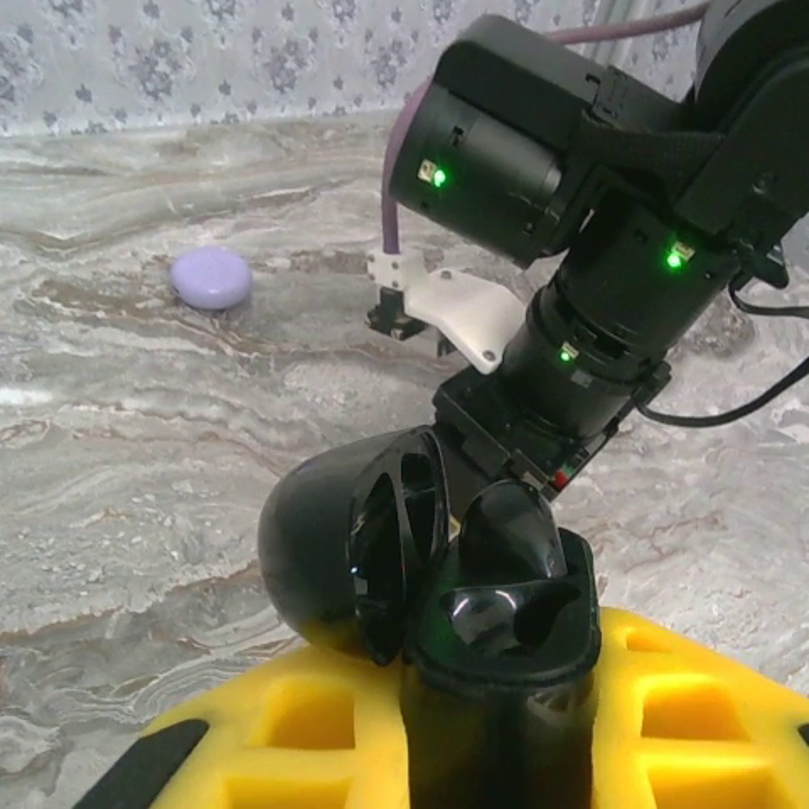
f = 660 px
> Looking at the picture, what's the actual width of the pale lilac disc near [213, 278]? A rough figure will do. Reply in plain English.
The pale lilac disc near [213, 278] is roughly 5 cm across.
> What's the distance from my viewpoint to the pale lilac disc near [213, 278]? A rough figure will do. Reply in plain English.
The estimated depth of the pale lilac disc near [213, 278] from the camera is 42 cm.
